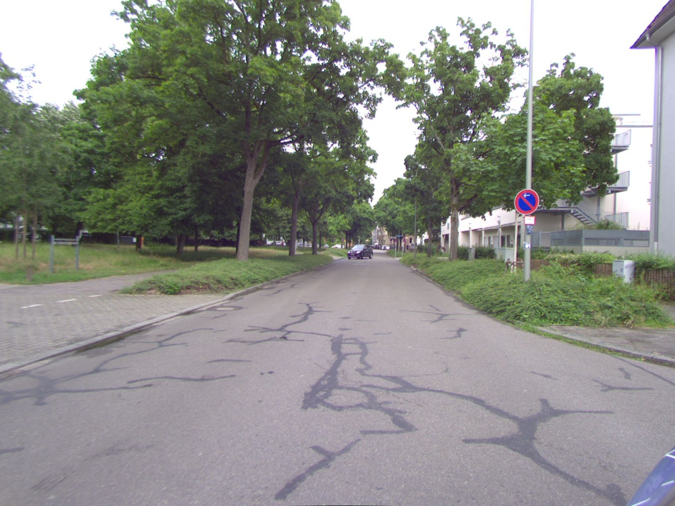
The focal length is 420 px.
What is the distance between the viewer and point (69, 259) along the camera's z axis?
695 inches

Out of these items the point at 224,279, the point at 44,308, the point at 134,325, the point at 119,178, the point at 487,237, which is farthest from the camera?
the point at 487,237

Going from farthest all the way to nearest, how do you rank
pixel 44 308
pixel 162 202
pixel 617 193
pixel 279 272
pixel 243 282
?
pixel 617 193
pixel 162 202
pixel 279 272
pixel 243 282
pixel 44 308

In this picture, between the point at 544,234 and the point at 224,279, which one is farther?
the point at 544,234

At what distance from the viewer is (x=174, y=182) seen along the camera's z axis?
23.0 meters

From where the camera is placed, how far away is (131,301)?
10.1 metres

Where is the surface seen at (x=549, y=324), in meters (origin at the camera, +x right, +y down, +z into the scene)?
(4.11, 1.34, 8.08)

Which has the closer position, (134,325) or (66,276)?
(134,325)

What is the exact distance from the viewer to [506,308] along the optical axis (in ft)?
30.6

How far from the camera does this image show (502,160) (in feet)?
43.2

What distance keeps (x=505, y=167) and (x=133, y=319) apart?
11.4 meters

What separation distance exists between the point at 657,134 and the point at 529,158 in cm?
973

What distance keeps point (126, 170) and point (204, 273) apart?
14.3 meters

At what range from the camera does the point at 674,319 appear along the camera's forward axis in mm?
8060

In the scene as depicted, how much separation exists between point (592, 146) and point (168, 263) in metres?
22.5

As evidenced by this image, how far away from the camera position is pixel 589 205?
3290 cm

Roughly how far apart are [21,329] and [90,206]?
1783 cm

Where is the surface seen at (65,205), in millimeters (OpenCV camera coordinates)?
(-16190, -2705, 25153)

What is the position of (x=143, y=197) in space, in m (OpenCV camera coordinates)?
(-10.51, -2.89, 22.79)

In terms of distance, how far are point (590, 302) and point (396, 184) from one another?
2108 inches

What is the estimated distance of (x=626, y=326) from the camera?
307 inches

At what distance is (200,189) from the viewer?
22.5m

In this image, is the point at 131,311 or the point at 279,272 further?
the point at 279,272
